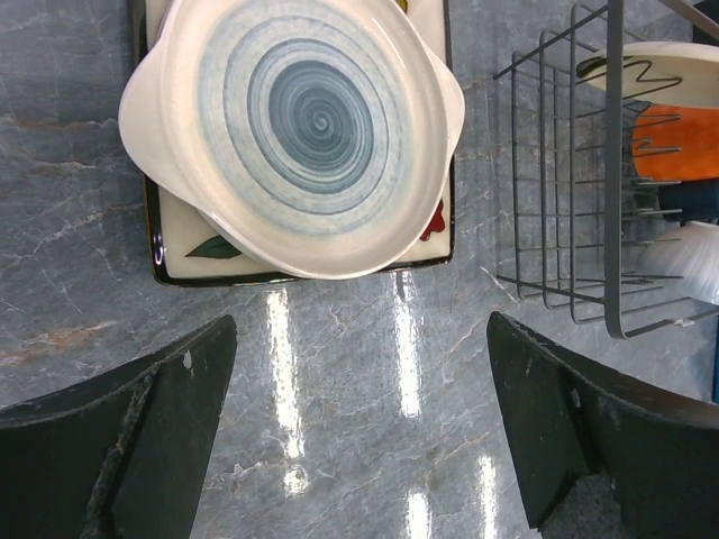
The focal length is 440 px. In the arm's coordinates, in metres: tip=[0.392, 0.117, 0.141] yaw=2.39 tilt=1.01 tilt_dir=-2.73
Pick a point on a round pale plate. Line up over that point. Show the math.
Round pale plate: at (306, 115)
Spot straight below the gripper: (243, 304)
Gap right in the picture ≈ 0.028 m
Gap up in the picture ≈ 0.109 m
Picture right, in the arm's axes = (cos(yaw), sin(yaw)) = (cos(2.39), sin(2.39)) = (-0.731, 0.683)
Picture up, in the arm's axes = (-sin(yaw), cos(yaw)) = (-0.683, -0.731)
Move = gap right × picture right + gap up × picture up = 0.028 × (-0.731, 0.683) + 0.109 × (-0.683, -0.731) = (-0.095, -0.061) m
Goal = tip + move = (0.392, 0.117) + (-0.095, -0.061) = (0.297, 0.056) m
Length of the move = √((-0.095)² + (-0.061)²) = 0.113 m
Lined up before moving (within 0.02 m)? 0.113 ≥ 0.02, so no
